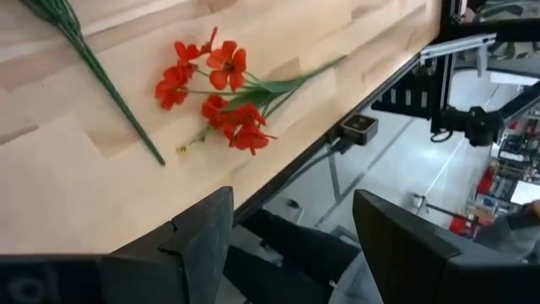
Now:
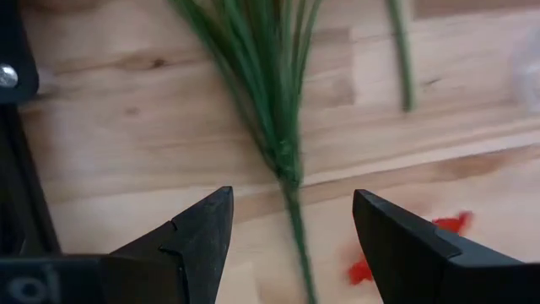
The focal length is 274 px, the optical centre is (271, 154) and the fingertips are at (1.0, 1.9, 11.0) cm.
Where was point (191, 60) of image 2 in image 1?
out of view
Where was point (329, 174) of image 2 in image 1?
[107, 21]
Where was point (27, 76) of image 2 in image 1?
out of view
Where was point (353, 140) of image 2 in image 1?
out of view
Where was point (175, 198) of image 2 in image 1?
out of view
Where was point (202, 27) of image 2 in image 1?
out of view
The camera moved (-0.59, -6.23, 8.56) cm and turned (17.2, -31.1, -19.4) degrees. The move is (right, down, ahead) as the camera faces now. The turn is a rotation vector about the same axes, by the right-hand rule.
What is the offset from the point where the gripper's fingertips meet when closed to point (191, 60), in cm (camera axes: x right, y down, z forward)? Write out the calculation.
Same point in image 1: out of view, so can't triangulate
Depth ≈ 15.3 cm
Right of the camera = (x - centre x) · depth / focal length = (191 - 271) · 15.3 / 274 = -4.5 cm
Down from the camera = (y - centre y) · depth / focal length = (60 - 154) · 15.3 / 274 = -5.2 cm
From the fingertips = (right, down, depth) - fingertips = (-4.5, -5.2, 15.3) - (1.0, 1.9, 11.0) = (-5.5, -7.1, 4.3) cm
If I closed now, would that point be between the fingertips? no
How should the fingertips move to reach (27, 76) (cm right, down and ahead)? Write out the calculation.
Same point in image 1: out of view, so can't triangulate
Depth ≈ 12.8 cm
Right of the camera ≈ -11.6 cm
Down from the camera ≈ -3.7 cm
From the fingertips = (right, down, depth) - fingertips = (-11.6, -3.7, 12.8) - (1.0, 1.9, 11.0) = (-12.6, -5.6, 1.8) cm
If I closed now, would that point be between the fingertips? no
